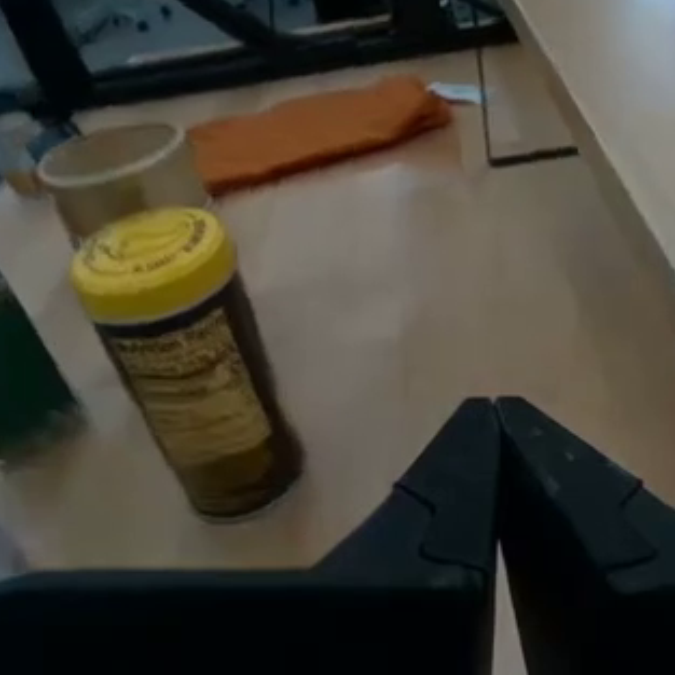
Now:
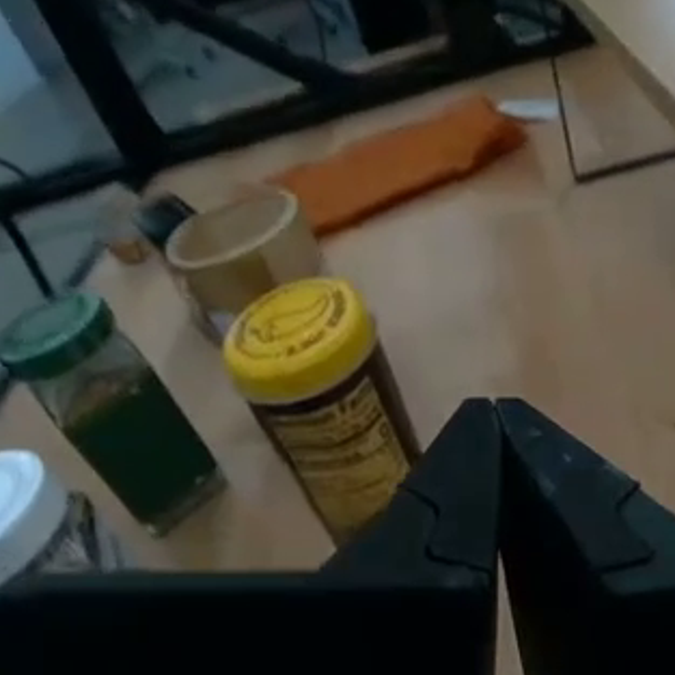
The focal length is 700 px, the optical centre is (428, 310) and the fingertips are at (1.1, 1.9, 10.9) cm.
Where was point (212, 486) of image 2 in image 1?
[68, 423]
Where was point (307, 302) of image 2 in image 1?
[167, 227]
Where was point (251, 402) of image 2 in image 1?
[95, 323]
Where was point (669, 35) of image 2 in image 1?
[580, 28]
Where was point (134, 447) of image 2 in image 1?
out of view
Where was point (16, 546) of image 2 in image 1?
out of view
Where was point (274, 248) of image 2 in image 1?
[153, 179]
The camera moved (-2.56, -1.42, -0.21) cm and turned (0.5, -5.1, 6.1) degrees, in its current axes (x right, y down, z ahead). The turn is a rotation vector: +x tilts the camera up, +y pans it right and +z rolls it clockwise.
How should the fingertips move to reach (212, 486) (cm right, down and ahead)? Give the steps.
In image 1: (68, 423)
Lens distortion: small
Corrected for the turn = (68, 423) rotated by (-0.5, 5.1, -6.1) degrees = (156, 458)
Parallax in x = 156 − 212 = -56 px
Pixels from centre = 156 − 428 = -272 px
Depth = (focal length × move right − pixels from centre × move ahead) / parallax = (700 × (-2.56) − (-272) × (-0.21)) / (-56) = (-1792 − 57.12) / (-56) = -1849.12 / (-56) = 33.0 cm
Right of the camera ≈ -10.3 cm
Down from the camera ≈ 8.4 cm
Offset = (right, down, depth) − fingertips = (-10.3, 8.4, 33.0) − (1.1, 1.9, 10.9) = (-11.4, 6.5, 22.1) cm
Would closing now pinch that exact spot? no
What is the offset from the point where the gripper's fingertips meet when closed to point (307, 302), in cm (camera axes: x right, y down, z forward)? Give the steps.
In image 1: (167, 227)
Lens distortion: small
Corrected for the turn = (167, 227) rotated by (-0.5, 5.1, -6.1) degrees = (229, 260)
Parallax in x = 229 − 307 = -78 px
Pixels from centre = 229 − 428 = -199 px
Depth = (focal length × move right − pixels from centre × move ahead) / parallax = (700 × (-2.56) − (-199) × (-0.21)) / (-78) = (-1792 − 41.79) / (-78) = -1833.79 / (-78) = 23.5 cm
Right of the camera = (x − centre x) × depth / focal length = (307 − 428) × 23.5 / 700 = -4.1 cm
Down from the camera = (y − centre y) × depth / focal length = (302 − 310) × 23.5 / 700 = -0.3 cm
Offset = (right, down, depth) − fingertips = (-4.1, -0.3, 23.5) − (1.1, 1.9, 10.9) = (-5.2, -2.2, 12.6) cm
Would closing now pinch that exact spot? no
